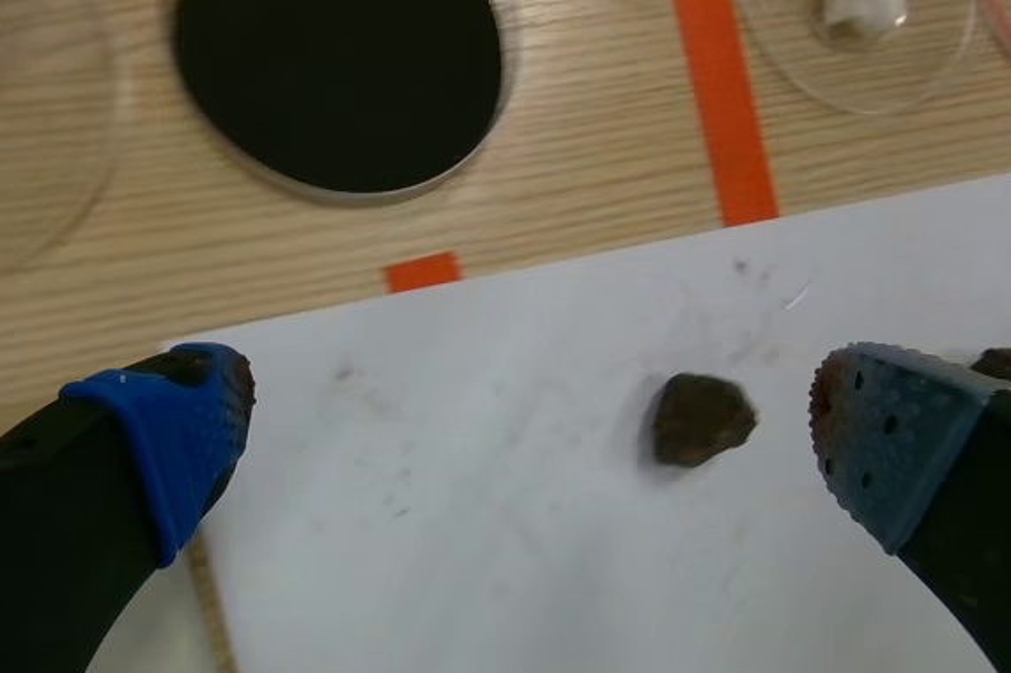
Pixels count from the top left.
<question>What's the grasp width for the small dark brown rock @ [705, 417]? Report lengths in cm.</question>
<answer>2.5</answer>
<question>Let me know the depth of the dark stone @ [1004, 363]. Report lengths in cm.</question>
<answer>21.3</answer>
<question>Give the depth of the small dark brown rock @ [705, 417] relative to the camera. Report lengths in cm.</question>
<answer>18.4</answer>
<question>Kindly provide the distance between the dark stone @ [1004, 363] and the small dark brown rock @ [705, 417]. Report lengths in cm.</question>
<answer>10.8</answer>
